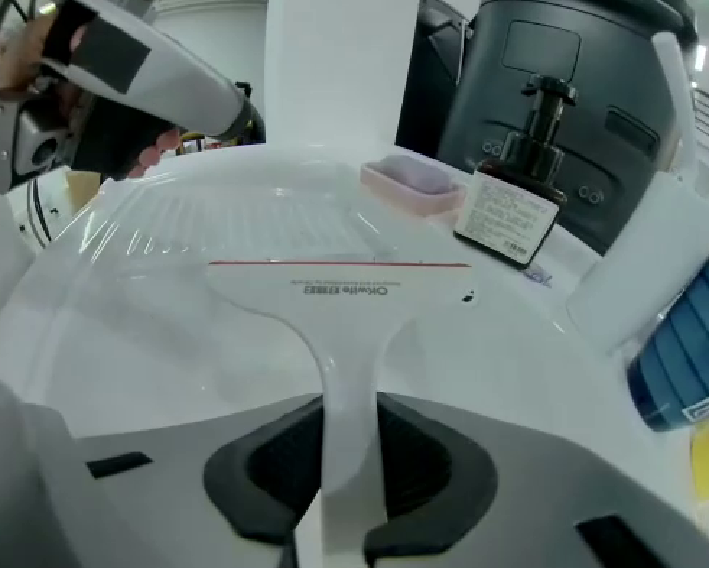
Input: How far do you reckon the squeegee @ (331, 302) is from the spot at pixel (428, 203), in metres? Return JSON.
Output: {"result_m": 0.154}
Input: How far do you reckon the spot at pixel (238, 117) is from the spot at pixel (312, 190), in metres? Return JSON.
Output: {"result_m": 0.258}
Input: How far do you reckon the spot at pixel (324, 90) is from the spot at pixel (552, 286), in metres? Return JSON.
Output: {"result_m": 0.418}
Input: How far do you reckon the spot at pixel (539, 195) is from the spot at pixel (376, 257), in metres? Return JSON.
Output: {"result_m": 0.166}
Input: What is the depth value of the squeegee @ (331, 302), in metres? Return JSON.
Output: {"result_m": 0.099}
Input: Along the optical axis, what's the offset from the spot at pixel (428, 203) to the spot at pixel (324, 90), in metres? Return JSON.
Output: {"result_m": 0.098}
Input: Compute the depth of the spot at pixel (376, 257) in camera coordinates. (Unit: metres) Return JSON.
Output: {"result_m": 0.243}
